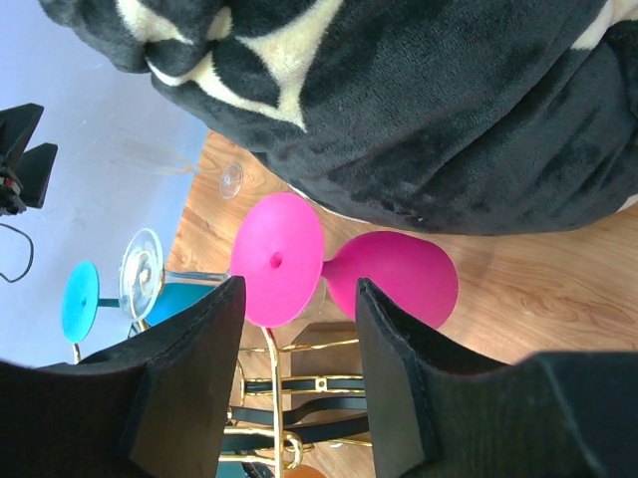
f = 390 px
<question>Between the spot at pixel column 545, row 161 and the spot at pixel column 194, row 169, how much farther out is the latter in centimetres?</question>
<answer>57.9 centimetres</answer>
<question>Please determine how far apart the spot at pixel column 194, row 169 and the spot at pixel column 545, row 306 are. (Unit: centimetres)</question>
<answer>70.4 centimetres</answer>
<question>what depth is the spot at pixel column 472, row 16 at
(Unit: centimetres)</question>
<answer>17.5 centimetres</answer>
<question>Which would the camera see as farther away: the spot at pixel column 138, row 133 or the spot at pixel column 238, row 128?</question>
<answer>The spot at pixel column 138, row 133</answer>
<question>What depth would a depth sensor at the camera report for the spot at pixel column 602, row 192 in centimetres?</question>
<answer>27.8 centimetres</answer>
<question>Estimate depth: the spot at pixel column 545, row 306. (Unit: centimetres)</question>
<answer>34.8 centimetres</answer>
